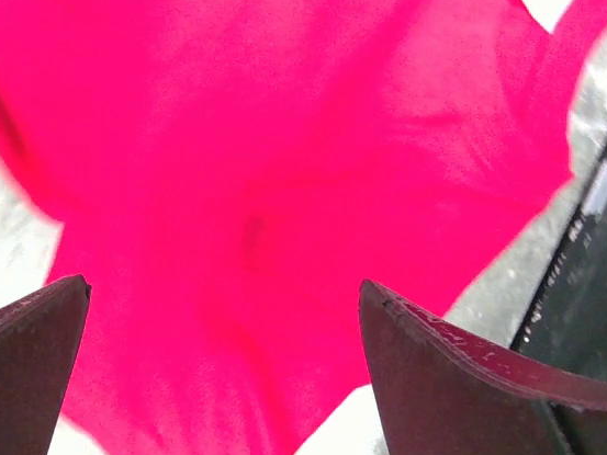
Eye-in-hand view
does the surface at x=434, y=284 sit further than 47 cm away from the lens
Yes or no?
No.
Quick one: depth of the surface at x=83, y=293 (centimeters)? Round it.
About 14 cm from the camera.
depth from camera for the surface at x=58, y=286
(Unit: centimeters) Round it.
Close to 12 cm.
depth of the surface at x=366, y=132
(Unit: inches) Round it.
Close to 11 in.
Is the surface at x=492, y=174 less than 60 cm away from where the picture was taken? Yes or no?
Yes.
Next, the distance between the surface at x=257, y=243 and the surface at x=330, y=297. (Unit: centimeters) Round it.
Around 5 cm.
